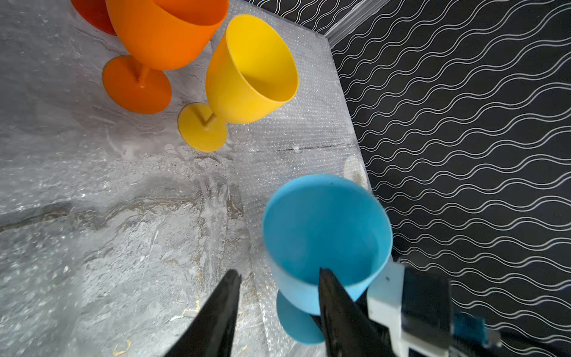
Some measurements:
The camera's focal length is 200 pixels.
* **the yellow goblet near 256,52 depth along approach from the jaw tips:** 18.6 cm
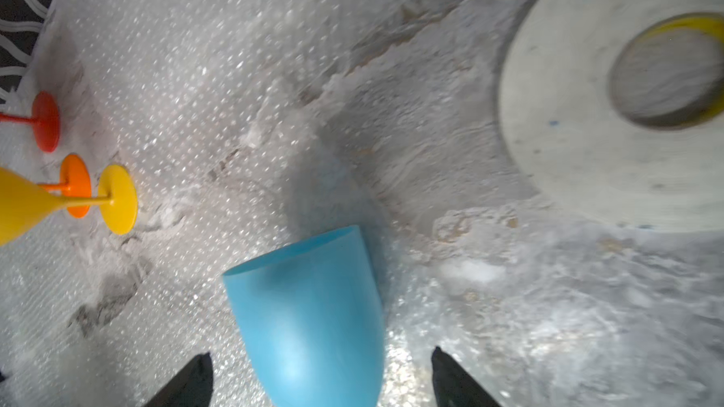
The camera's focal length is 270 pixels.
* **the bubble wrap near 291,110 depth along approach from the jaw tips:** 15.1 cm
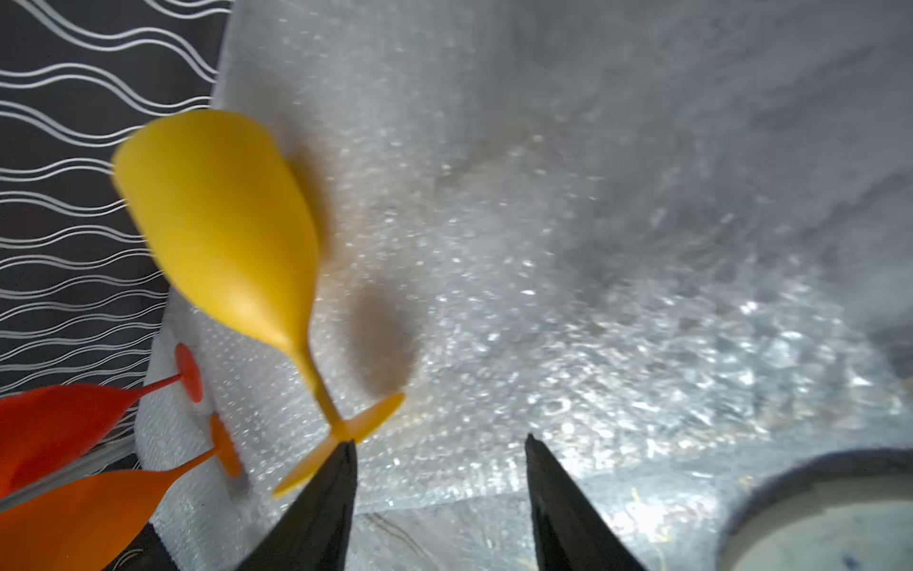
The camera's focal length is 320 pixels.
* **the bubble wrap near 613,229 depth along approach from the jaw tips:** 5.3 cm
